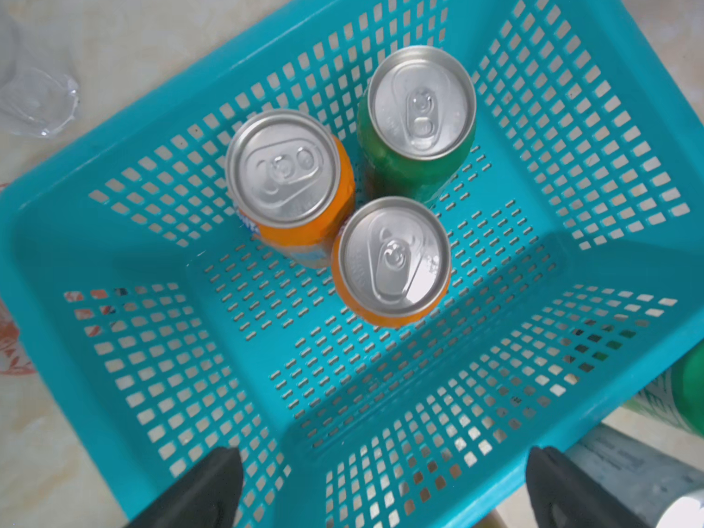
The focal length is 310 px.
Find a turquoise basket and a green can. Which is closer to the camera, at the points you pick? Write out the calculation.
Turquoise basket: at (196, 345), depth: about 22.5 cm
Green can: at (418, 104), depth: about 15.4 cm
Compare the depths: 15.4 < 22.5
Answer: green can
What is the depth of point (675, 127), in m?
0.169
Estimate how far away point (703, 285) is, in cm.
17.7
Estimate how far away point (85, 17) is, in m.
0.263
